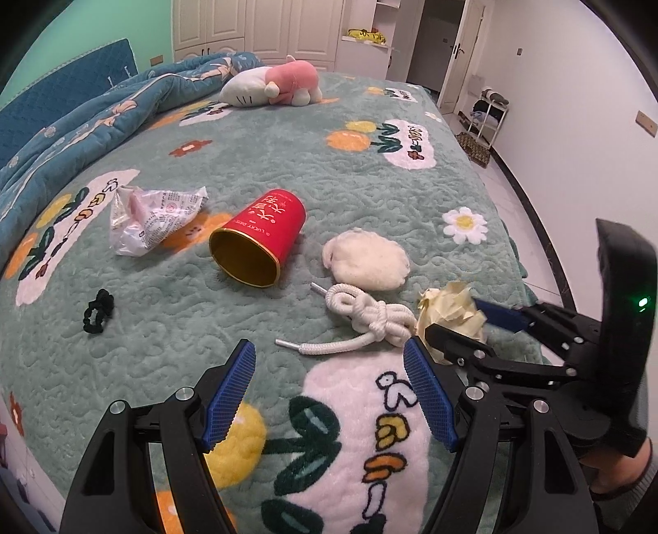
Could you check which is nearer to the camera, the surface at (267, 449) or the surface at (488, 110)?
The surface at (267, 449).

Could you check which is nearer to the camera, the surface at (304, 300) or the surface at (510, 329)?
The surface at (510, 329).

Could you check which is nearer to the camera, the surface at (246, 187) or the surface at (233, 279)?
The surface at (233, 279).

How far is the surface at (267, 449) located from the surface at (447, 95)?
~3.549m.

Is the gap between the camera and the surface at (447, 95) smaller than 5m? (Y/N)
Y.

